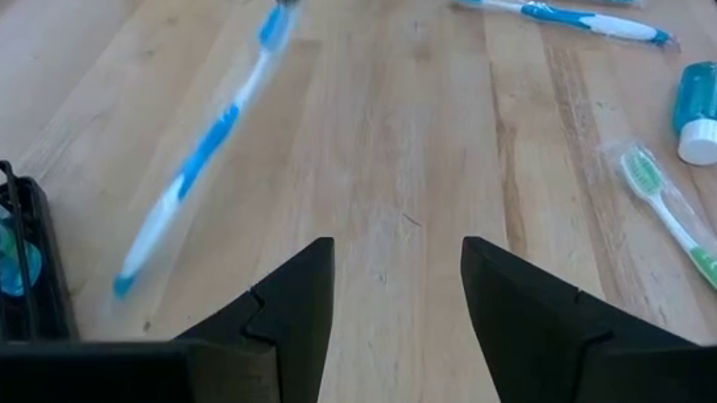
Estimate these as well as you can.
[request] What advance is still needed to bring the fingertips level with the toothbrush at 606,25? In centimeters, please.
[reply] 28.5 cm
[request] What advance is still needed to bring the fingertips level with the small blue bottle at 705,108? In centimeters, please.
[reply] 17.8 cm
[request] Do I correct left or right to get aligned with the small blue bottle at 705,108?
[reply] Right
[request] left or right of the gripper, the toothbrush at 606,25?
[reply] Right
